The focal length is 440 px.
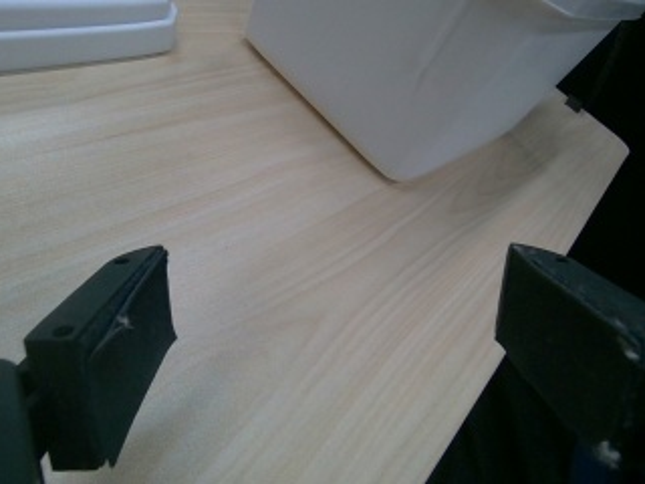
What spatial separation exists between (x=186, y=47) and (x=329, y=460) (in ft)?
0.866

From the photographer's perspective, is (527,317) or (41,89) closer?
(527,317)

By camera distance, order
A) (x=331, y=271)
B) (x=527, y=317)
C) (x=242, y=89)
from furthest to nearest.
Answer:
(x=242, y=89)
(x=331, y=271)
(x=527, y=317)

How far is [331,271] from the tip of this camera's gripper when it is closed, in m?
0.113

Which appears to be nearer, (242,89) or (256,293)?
(256,293)

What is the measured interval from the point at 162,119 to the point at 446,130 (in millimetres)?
160

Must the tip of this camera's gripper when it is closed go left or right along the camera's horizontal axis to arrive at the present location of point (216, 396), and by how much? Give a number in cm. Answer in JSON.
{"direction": "left", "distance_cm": 4.2}

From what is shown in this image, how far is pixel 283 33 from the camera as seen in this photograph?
0.962 ft

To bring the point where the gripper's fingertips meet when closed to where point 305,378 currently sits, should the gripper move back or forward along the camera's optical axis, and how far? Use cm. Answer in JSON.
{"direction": "forward", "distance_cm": 6.9}

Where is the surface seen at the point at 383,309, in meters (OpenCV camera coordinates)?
(0.031, 0.035, 0.226)

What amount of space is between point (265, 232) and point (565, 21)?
0.584 ft

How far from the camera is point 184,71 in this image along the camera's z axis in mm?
272

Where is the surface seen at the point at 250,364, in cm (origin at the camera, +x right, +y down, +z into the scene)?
(-2.9, 5.0, 17.6)

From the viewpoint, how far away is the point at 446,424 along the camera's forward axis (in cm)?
19.9

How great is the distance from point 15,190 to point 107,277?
0.129 meters

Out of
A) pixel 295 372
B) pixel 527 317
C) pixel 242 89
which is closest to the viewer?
pixel 527 317

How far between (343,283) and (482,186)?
0.173 meters

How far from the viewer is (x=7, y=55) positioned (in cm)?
20.4

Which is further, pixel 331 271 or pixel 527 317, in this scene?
pixel 331 271

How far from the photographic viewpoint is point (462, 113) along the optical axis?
0.244m

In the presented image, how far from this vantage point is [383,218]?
0.271 meters

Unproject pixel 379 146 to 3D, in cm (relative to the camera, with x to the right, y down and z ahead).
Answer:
(3.6, -6.0, 27.9)

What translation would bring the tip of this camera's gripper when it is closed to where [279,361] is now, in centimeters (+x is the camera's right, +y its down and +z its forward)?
(-2.0, 4.3, 6.9)

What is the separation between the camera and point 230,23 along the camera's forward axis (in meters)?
0.334

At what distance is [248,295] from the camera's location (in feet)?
0.640

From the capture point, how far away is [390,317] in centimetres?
22.5

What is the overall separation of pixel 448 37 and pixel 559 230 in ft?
0.641
